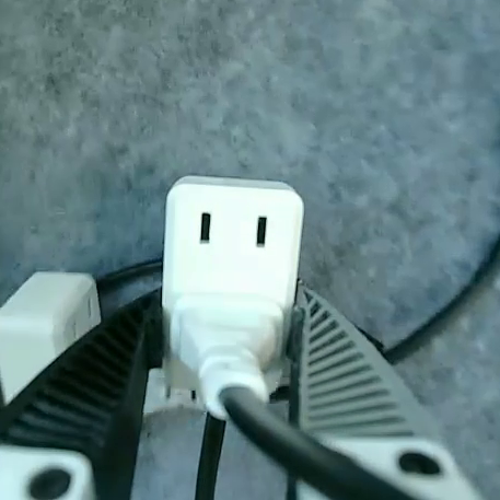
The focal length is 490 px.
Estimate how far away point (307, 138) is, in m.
0.14
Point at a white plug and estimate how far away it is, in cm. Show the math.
Position in the image: (233, 229)
Opposite edges: (162, 294), (293, 302)
Span in pixels = √((293 - 162)² + (302 - 294)²) = 131 px
Actual span ≈ 3.2 cm
Distance = focal length · actual span / span in pixels = 490 · 3.2 / 131 = 12.0 cm
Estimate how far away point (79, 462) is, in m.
0.07
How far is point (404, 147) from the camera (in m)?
0.14
